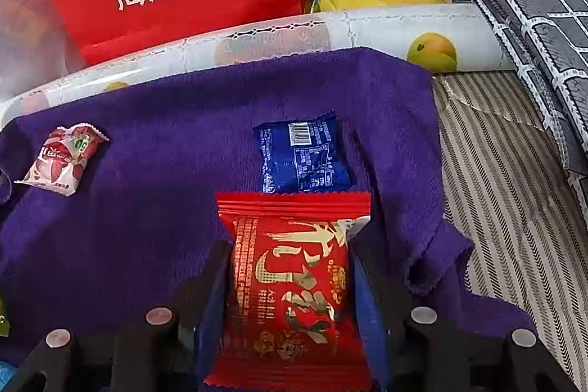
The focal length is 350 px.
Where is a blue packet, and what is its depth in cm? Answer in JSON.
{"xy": [300, 157], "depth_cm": 19.2}
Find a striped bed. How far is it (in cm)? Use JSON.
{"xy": [575, 278], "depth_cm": 13.3}
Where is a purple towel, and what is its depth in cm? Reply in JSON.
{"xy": [159, 222], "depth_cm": 19.5}
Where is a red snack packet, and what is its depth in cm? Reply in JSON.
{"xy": [289, 289], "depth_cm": 9.9}
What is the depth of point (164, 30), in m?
0.277
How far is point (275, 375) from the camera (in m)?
0.094
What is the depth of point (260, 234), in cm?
11.1
